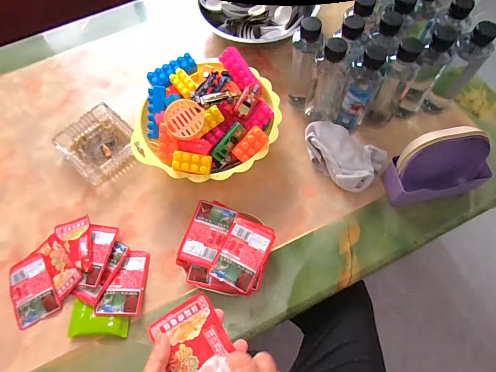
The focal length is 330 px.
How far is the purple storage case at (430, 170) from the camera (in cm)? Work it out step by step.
Edges: (382, 176), (489, 153)
Actual span: about 16.7 cm
Apparent span = sqrt((489 - 382)^2 + (176 - 153)^2) = 109 px
Distance from the camera = focal length * actual span / apparent span = 330 * 16.7 / 109 = 50.6 cm
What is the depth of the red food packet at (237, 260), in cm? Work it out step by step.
Edges: (264, 225), (233, 289)
Actual span: about 10.8 cm
Apparent span = sqrt((264 - 233)^2 + (289 - 225)^2) = 71 px
Distance from the camera = focal length * actual span / apparent span = 330 * 10.8 / 71 = 50.2 cm
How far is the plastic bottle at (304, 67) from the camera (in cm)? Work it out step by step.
Edges: (310, 16), (303, 106)
Actual span: about 16.0 cm
Apparent span = sqrt((310 - 303)^2 + (106 - 16)^2) = 90 px
Distance from the camera = focal length * actual span / apparent span = 330 * 16.0 / 90 = 58.7 cm
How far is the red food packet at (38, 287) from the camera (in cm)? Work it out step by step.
Edges: (19, 261), (41, 320)
Actual span: about 9.8 cm
Apparent span = sqrt((41 - 19)^2 + (320 - 261)^2) = 63 px
Distance from the camera = focal length * actual span / apparent span = 330 * 9.8 / 63 = 51.3 cm
